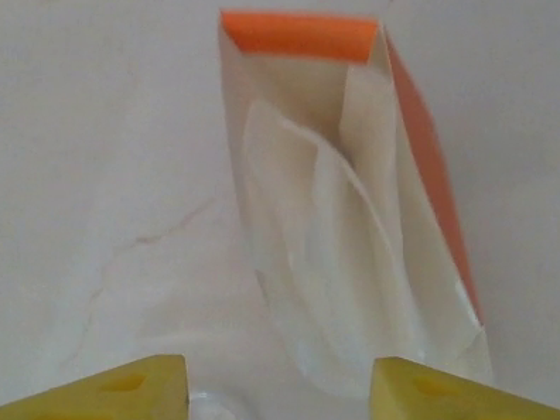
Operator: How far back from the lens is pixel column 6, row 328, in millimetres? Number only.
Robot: 309
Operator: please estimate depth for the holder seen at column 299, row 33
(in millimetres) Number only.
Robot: 166
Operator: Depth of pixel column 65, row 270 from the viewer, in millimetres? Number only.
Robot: 308
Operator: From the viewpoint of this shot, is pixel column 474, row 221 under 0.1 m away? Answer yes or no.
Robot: No.
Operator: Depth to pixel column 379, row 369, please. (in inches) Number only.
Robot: 3.4
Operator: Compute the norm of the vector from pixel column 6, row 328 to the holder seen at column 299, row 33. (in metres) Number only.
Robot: 0.245
